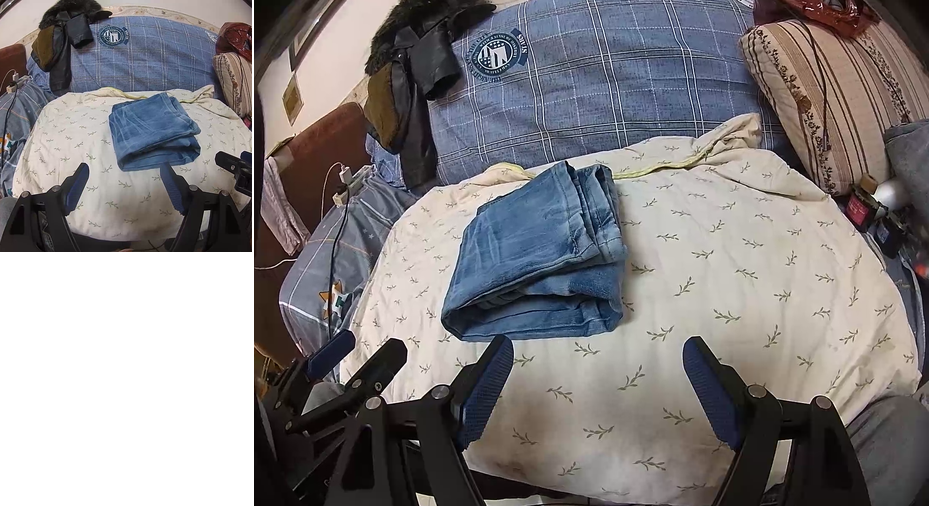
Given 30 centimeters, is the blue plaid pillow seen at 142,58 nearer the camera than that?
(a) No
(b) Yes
(a)
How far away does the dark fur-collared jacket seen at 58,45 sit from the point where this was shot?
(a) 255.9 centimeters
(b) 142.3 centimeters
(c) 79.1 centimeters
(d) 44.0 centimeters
(d)
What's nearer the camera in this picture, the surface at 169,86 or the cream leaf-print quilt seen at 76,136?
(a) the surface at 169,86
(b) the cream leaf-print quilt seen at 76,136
(b)
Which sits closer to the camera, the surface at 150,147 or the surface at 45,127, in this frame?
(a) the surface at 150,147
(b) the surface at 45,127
(a)
